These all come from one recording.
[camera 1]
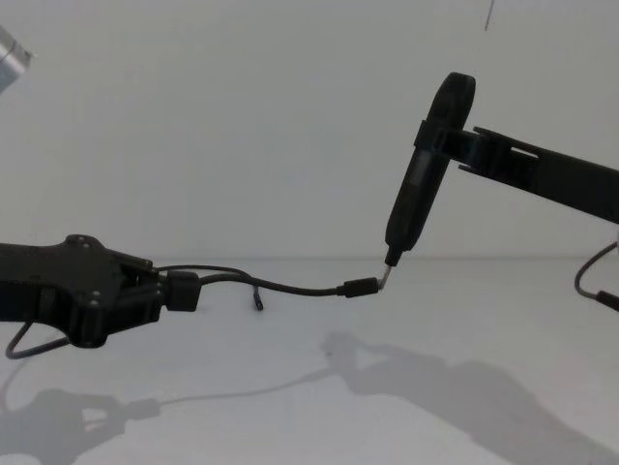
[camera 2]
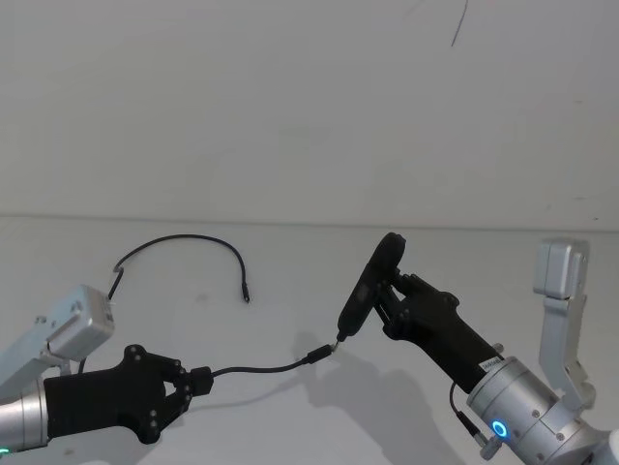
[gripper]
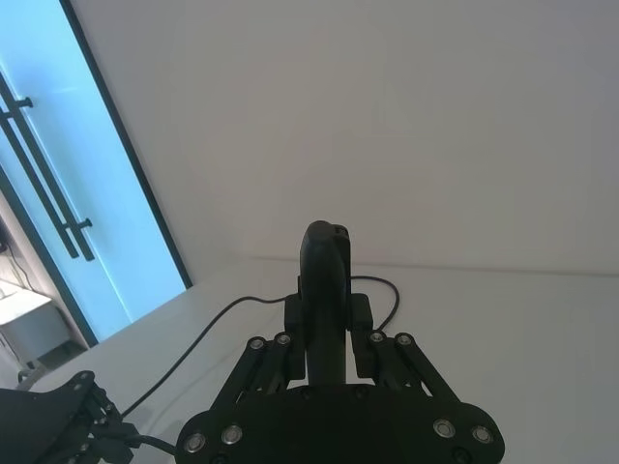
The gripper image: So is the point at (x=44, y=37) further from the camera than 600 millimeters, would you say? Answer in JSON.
{"answer": true}
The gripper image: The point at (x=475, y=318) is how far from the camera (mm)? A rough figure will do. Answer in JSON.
{"answer_mm": 483}
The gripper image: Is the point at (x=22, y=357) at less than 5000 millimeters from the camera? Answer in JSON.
{"answer": true}
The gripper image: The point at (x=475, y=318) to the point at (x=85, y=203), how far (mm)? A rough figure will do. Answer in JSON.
{"answer_mm": 1565}
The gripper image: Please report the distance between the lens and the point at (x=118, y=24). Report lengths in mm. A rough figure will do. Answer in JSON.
{"answer_mm": 885}
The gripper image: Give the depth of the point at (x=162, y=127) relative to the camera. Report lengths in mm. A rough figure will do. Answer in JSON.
{"answer_mm": 962}
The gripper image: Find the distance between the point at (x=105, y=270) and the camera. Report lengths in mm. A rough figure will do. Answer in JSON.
{"answer_mm": 1722}
